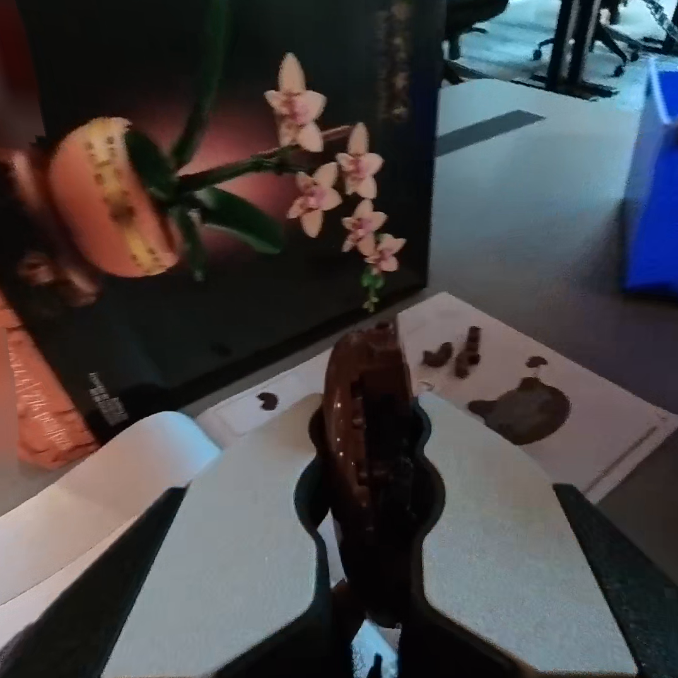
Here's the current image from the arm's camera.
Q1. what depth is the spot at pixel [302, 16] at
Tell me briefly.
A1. Approximately 242 mm.

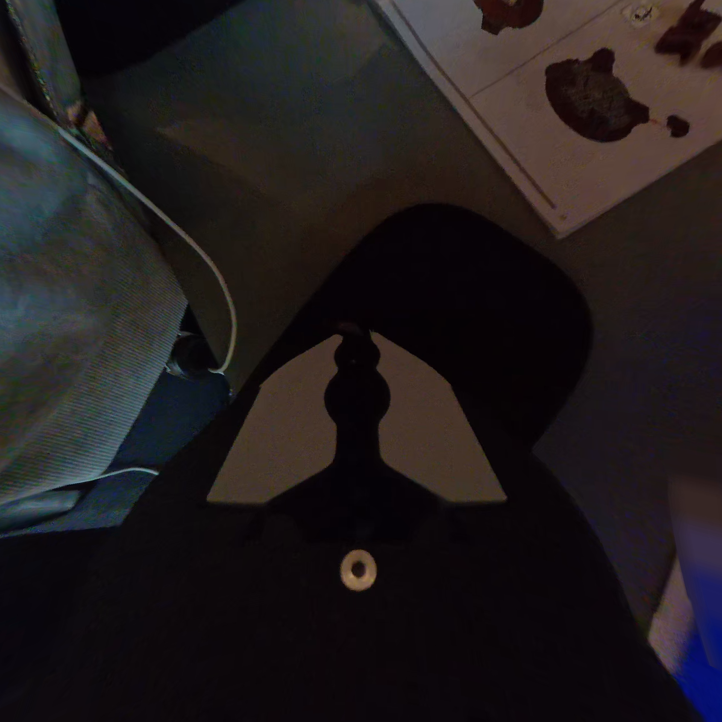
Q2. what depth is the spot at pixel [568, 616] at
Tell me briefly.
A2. Approximately 45 mm.

